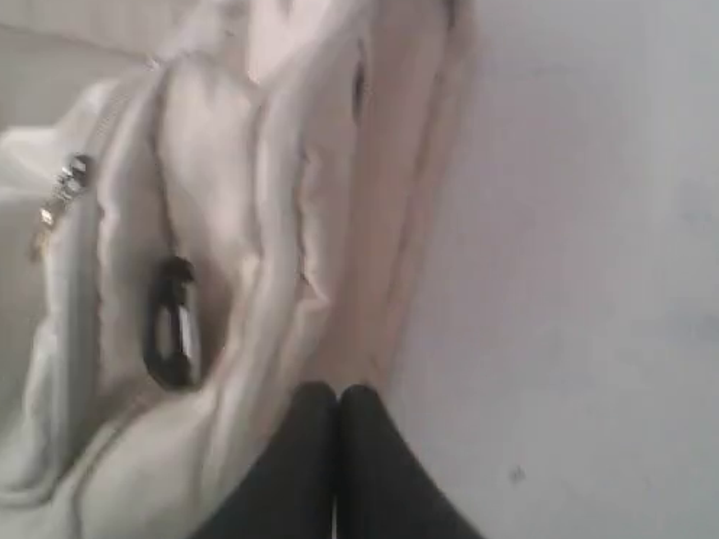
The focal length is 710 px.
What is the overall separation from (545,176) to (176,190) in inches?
7.34

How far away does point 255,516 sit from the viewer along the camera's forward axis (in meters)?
0.082

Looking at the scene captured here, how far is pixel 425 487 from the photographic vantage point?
0.091m

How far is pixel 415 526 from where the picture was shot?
0.268ft

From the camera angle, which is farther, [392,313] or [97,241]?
[392,313]

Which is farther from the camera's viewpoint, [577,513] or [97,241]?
[577,513]

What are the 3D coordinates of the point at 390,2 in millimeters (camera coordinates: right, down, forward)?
(14, -124, 340)

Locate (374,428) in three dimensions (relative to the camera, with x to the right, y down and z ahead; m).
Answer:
(0.002, 0.022, 0.105)

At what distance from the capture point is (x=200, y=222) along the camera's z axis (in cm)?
23.4

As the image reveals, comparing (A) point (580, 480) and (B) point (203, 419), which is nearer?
(B) point (203, 419)

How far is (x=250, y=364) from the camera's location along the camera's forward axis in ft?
0.742

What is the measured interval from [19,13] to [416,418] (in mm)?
304

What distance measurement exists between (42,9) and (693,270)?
353mm

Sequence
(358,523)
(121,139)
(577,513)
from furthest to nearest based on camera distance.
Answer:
(577,513)
(121,139)
(358,523)

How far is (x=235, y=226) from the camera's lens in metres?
0.226

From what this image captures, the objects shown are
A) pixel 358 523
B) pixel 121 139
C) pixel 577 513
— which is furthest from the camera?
pixel 577 513

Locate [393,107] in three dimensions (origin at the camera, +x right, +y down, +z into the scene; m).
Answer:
(0.015, -0.074, 0.337)

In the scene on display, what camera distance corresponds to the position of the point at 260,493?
3.41 inches

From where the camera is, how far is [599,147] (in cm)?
34.1

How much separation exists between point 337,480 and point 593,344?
258mm

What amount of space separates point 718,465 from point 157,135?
0.862 ft

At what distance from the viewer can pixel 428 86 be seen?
34.4 cm

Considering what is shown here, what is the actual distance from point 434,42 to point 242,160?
0.539 ft
